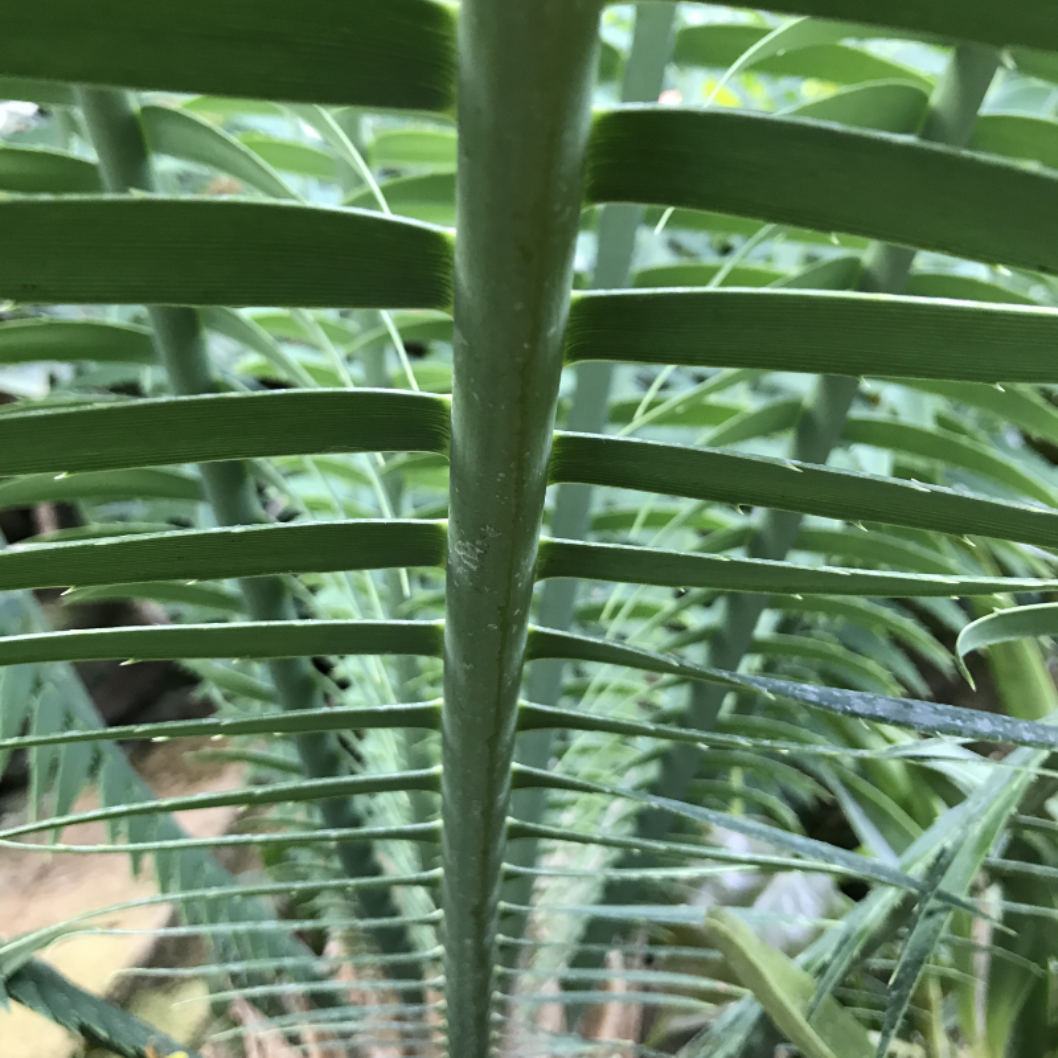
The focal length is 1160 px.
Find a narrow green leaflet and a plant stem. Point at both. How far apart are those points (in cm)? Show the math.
Narrow green leaflet: pixel (732, 824), depth ≈ 39.6 cm
Plant stem: pixel (236, 492), depth ≈ 46.9 cm
Gap in the image plane ≈ 22.1 cm
Depth gap = 46.9 − 39.6 = 7.3 cm
Straight-line distance = √(gap in the image plane² + depth gap²) = √(22.1² + 7.3²) = 23.3 cm
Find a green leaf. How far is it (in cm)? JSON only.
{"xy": [788, 62], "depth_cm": 49.3}
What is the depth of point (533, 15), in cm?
24.0
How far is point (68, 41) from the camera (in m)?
0.246
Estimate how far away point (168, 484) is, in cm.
48.6
